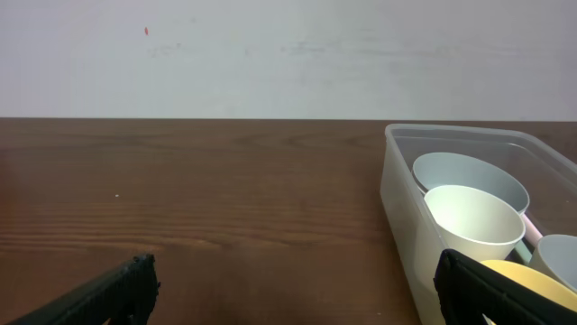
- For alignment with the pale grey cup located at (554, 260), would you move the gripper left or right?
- right
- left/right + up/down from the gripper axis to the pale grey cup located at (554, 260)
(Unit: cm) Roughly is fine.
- 19 centimetres to the right, 8 centimetres down
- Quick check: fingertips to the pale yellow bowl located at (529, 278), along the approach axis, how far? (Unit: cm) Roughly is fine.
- 7 centimetres
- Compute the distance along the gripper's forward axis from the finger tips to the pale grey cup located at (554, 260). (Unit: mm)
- 89 millimetres
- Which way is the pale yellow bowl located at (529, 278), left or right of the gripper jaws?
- right
